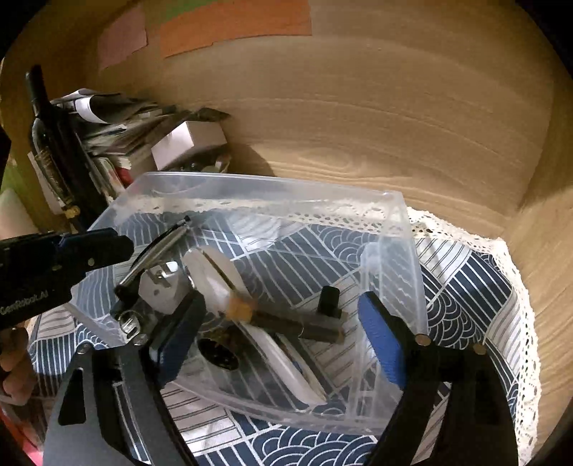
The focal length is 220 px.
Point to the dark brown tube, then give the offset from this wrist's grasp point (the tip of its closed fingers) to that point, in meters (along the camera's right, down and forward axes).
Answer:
(297, 324), offset (0.010, 0.020, 0.006)

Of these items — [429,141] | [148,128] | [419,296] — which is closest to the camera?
[419,296]

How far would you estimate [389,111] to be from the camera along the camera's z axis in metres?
0.183

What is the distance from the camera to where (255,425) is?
0.350ft

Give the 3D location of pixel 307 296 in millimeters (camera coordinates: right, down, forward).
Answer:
(21, 48, 176)

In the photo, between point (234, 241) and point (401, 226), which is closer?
point (401, 226)

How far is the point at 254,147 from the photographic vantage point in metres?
0.269

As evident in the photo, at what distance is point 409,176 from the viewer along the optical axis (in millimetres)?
224

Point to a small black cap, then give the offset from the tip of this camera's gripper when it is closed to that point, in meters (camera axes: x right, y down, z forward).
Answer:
(330,299), offset (0.037, 0.012, 0.037)

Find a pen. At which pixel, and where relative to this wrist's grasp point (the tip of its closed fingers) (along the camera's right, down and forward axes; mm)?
[158, 255], offset (-125, -19, 69)

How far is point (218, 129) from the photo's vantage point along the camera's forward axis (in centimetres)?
25.4

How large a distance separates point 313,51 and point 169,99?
8.27 inches

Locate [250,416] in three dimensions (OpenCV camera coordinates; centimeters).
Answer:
(-2.0, 11.9, 11.1)

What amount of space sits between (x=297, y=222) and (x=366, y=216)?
73 mm

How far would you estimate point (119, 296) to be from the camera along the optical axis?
6.11 inches

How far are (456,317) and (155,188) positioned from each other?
1.086ft

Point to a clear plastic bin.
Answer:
[390,201]

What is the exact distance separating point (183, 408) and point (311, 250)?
0.177 meters

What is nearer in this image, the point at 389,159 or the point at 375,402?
the point at 375,402

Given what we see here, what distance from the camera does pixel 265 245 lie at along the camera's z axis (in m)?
0.217

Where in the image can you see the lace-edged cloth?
(476, 287)

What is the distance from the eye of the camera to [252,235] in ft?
0.743
